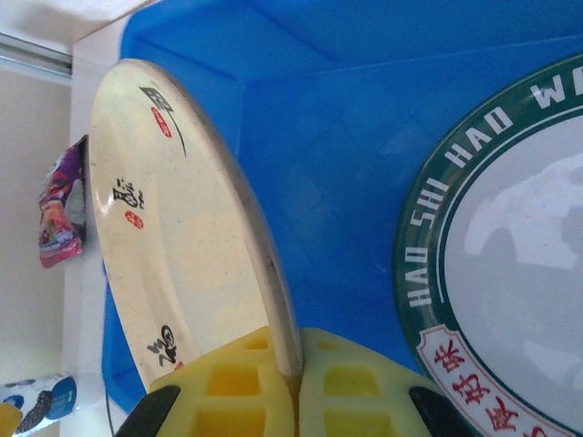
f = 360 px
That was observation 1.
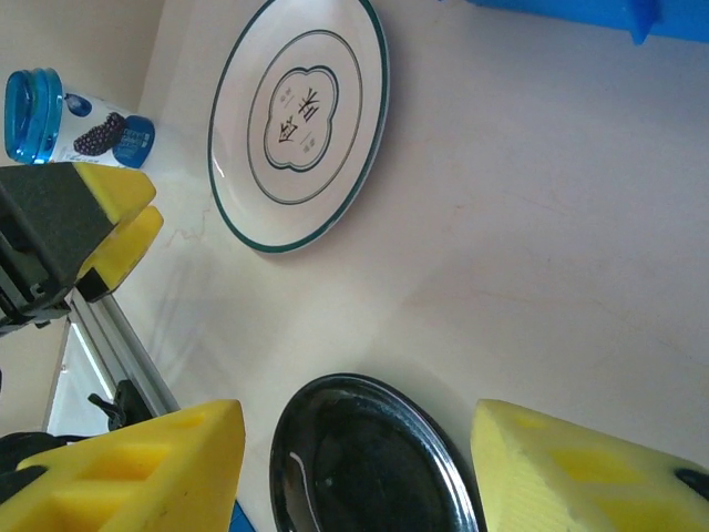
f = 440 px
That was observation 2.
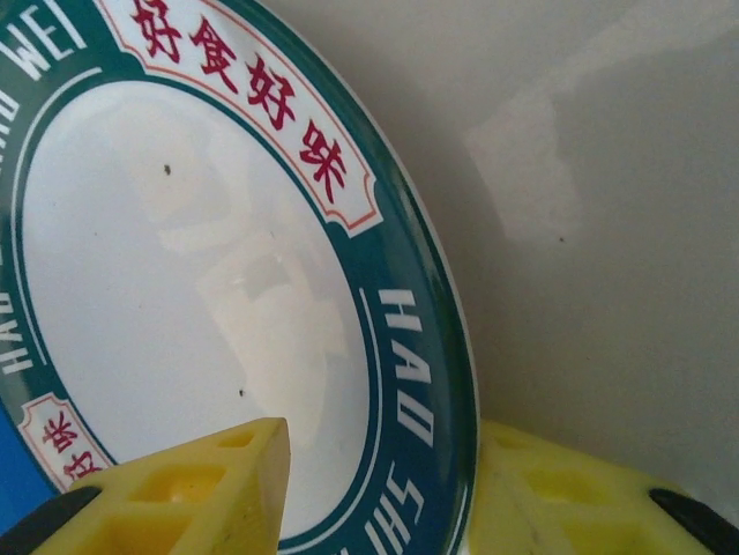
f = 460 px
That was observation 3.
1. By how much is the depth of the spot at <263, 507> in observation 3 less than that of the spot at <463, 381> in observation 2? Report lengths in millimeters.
140 mm
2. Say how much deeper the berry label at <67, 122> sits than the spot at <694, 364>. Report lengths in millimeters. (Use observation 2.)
235 mm
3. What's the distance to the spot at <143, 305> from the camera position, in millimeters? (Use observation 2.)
463 mm
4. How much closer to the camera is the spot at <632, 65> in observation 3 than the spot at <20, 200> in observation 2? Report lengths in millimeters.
128 mm
